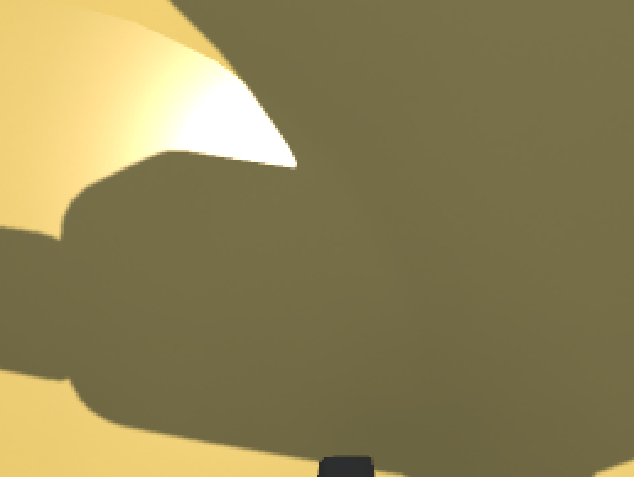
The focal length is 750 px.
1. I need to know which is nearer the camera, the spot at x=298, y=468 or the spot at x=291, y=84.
spot at x=291, y=84
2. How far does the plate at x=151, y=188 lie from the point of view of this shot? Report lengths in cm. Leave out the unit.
10.9
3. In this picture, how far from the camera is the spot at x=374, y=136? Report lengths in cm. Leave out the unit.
10.1
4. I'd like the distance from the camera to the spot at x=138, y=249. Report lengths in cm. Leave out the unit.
11.4
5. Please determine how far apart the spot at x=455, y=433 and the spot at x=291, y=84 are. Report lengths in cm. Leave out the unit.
6.4
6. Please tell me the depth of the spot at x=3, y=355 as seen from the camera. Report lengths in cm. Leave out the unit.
12.5
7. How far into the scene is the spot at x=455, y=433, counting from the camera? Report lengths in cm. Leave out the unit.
12.3
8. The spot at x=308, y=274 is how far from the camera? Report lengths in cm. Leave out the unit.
11.4
